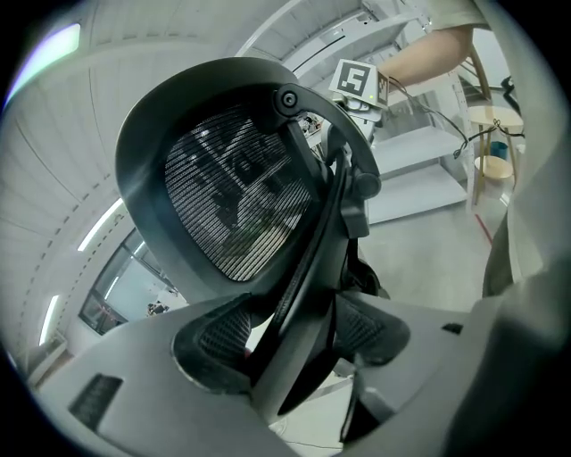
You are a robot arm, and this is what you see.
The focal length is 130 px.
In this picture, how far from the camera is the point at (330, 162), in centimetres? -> 26.9cm
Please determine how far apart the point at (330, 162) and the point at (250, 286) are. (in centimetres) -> 28.1cm
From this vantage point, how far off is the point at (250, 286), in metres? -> 0.105m
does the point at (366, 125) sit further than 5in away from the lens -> Yes
